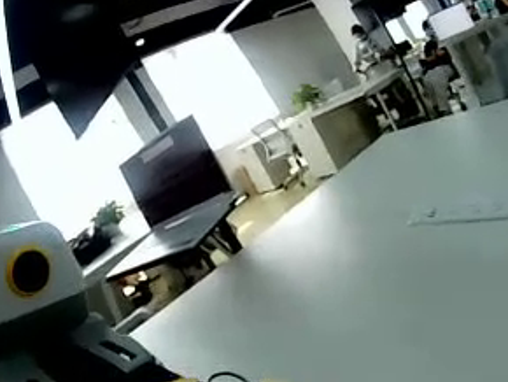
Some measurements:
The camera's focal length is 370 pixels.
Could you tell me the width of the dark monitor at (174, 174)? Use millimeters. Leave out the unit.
220
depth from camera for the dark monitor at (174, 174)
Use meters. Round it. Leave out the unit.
1.04
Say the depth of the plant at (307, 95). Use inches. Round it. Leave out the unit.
174
